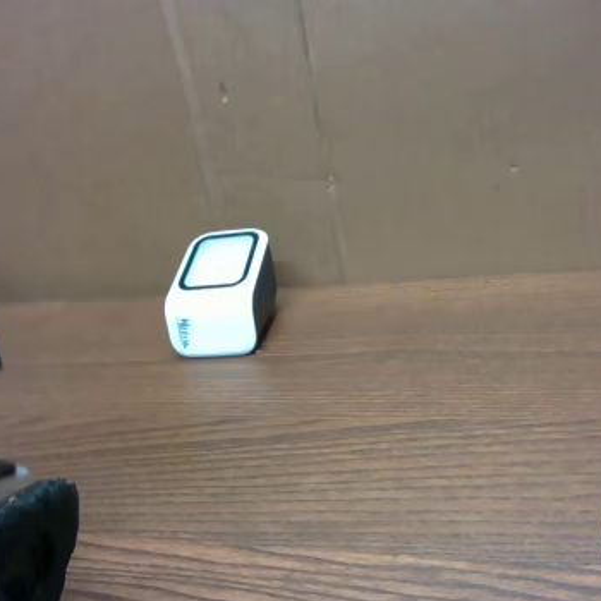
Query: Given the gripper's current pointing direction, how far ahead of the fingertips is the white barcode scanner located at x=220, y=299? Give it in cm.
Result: 39.9 centimeters.
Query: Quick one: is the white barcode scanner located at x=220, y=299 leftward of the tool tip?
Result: Yes.
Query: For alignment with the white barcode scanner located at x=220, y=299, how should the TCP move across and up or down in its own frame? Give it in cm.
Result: 11.7 centimeters left / 13.7 centimeters down.
